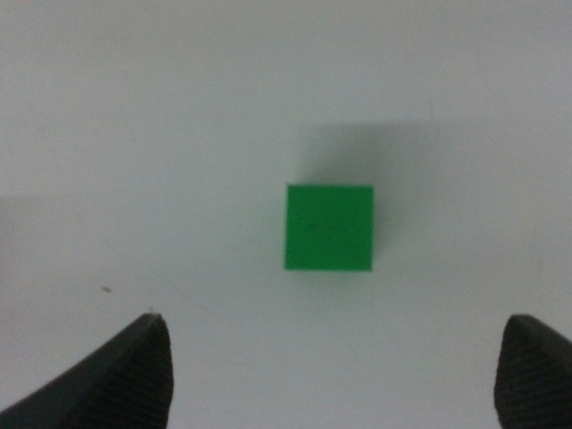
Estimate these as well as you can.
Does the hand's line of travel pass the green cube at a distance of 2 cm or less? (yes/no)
No

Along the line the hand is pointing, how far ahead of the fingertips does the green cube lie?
18.2 cm

